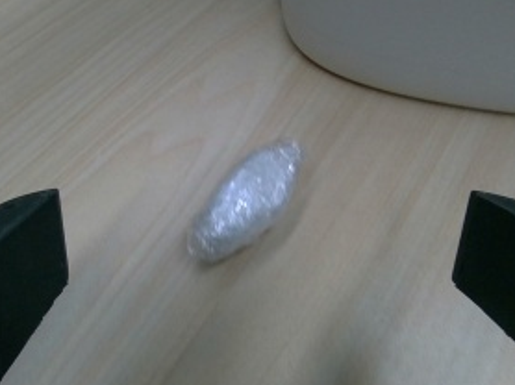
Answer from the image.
11 millimeters wide hole, the wad pass or not -> no
Let me know the length of the wad. Tell me briefly. -> I'd say 57 millimeters.
What's the z-distance of the wad from the camera? Tell me briefly. -> Approximately 143 millimeters.
